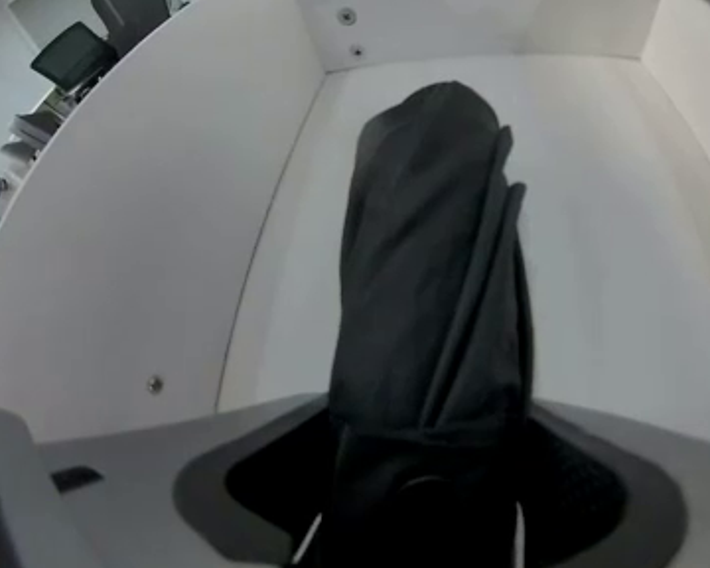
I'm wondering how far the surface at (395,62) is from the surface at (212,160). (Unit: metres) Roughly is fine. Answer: roughly 0.17 metres
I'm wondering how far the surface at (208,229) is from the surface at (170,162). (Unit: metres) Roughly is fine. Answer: roughly 0.04 metres
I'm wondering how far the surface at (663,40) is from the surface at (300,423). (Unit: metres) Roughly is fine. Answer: roughly 0.32 metres
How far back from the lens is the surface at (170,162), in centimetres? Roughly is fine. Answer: roughly 12 centimetres
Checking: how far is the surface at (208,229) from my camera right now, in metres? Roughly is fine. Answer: roughly 0.15 metres
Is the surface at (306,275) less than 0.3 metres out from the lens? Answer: yep
